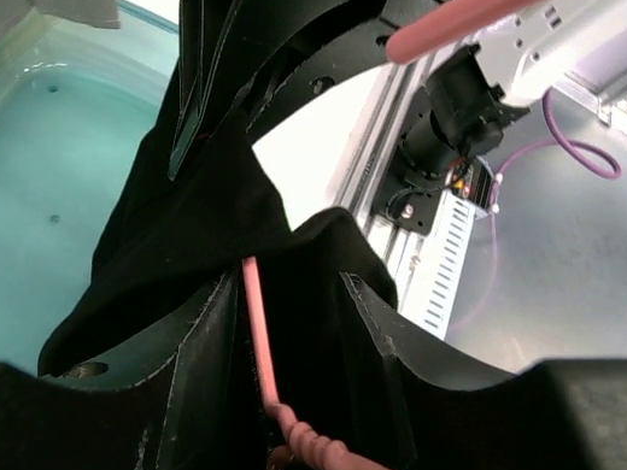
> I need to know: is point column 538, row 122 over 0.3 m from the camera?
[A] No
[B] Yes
B
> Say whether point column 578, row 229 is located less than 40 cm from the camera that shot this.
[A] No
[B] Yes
A
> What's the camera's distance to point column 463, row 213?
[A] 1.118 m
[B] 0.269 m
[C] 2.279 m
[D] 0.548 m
D
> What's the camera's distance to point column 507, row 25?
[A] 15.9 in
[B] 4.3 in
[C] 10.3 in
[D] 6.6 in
A
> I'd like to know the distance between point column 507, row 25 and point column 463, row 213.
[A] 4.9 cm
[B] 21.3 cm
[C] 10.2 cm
B
